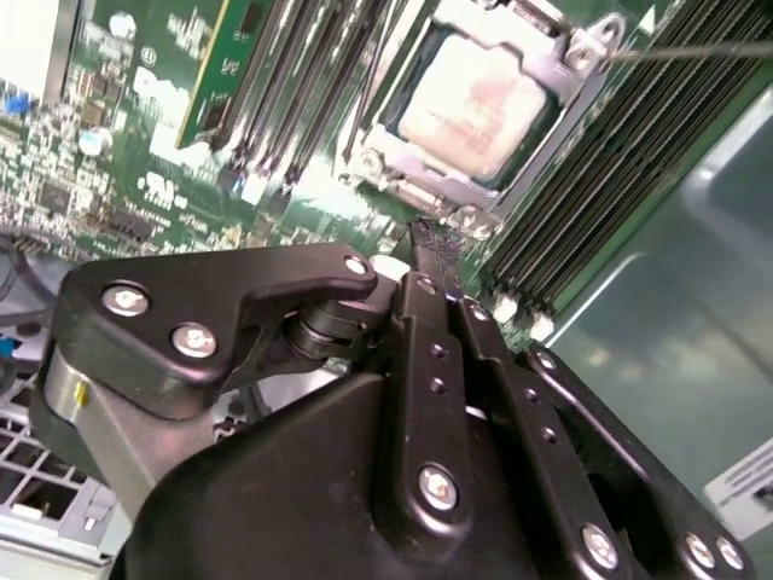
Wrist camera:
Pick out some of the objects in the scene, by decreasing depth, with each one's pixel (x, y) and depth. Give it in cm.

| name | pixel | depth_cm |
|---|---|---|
| green motherboard | [117, 164] | 19.1 |
| silver CPU processor | [476, 103] | 17.1 |
| green RAM module | [239, 24] | 14.5 |

